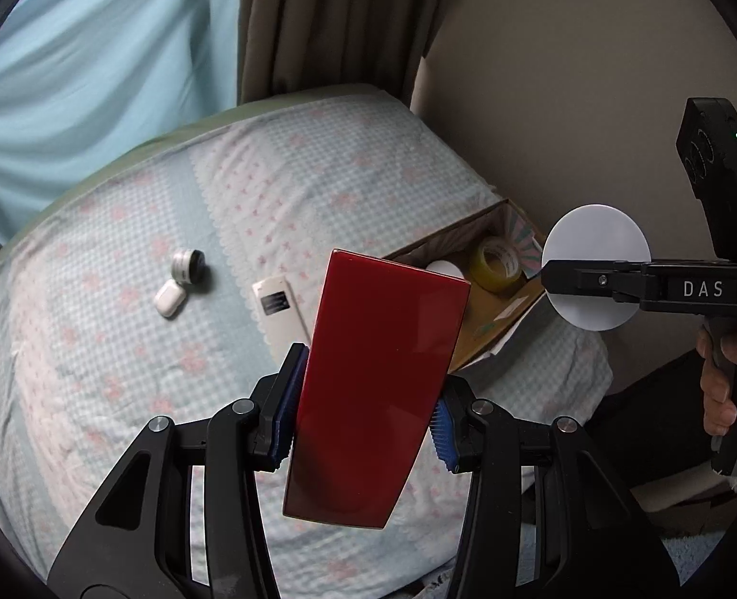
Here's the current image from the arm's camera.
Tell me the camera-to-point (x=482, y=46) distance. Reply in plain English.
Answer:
Roughly 535 mm.
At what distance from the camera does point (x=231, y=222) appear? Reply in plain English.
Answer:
Point (x=231, y=222) sits about 472 mm away.
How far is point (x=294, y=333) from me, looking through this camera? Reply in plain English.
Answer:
About 415 mm from the camera.
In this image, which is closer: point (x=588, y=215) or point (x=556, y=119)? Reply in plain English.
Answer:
That would be point (x=588, y=215).
